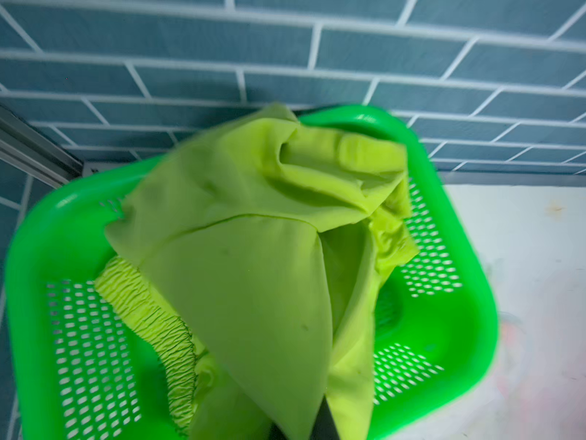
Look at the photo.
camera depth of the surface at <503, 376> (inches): 11.7
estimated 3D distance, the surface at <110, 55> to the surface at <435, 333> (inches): 14.6
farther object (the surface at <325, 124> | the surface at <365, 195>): surface at <325, 124>
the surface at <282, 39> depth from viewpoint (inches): 7.5
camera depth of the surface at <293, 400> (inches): 2.8
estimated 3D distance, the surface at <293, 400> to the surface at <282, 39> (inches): 8.3
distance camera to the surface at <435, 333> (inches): 9.7
